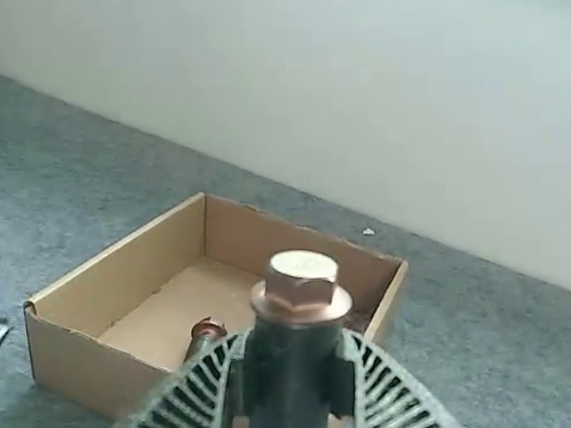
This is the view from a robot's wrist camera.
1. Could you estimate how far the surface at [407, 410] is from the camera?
Looks like 92 millimeters.
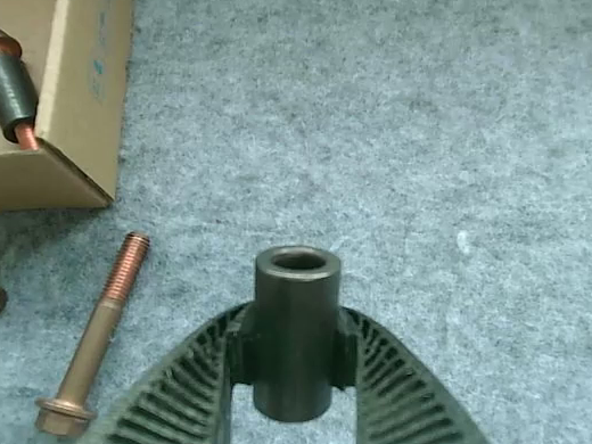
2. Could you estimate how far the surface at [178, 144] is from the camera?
Looks like 224 millimeters.
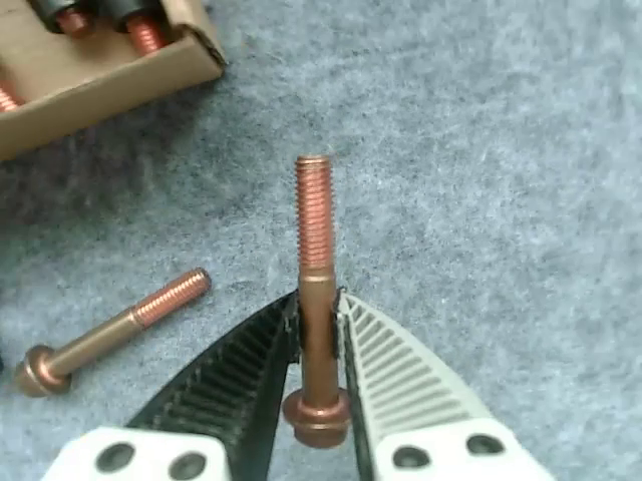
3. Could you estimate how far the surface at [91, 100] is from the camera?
Looks like 124 millimeters.
